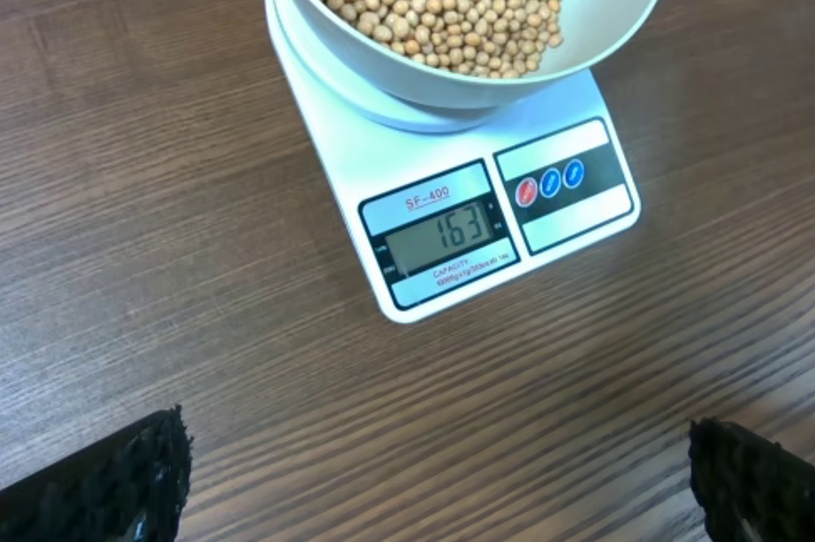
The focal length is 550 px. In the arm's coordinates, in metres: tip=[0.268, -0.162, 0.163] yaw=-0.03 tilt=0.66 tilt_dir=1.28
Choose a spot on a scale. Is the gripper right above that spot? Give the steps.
Scale: at (479, 191)
Where the gripper would land: (377, 384)
Error right in the picture ~ 0.046 m
Error up in the picture ~ 0.094 m
Picture right, in the arm's axes = (cos(yaw), sin(yaw)) = (cos(-0.03), sin(-0.03)) = (1.000, -0.030)
Picture up, in the arm's axes = (-sin(yaw), cos(yaw)) = (0.030, 1.000)
Move = error right * picture right + error up * picture up = 0.046 * (1.000, -0.030) + 0.094 * (0.030, 1.000) = (0.049, 0.093) m
Goal = tip + move = (0.268, -0.162) + (0.049, 0.093) = (0.317, -0.069) m
Distance to move = sqrt(0.049**2 + 0.093**2) = 0.105 m
Lined up (within 0.02 m)? 0.105 >= 0.02, so no
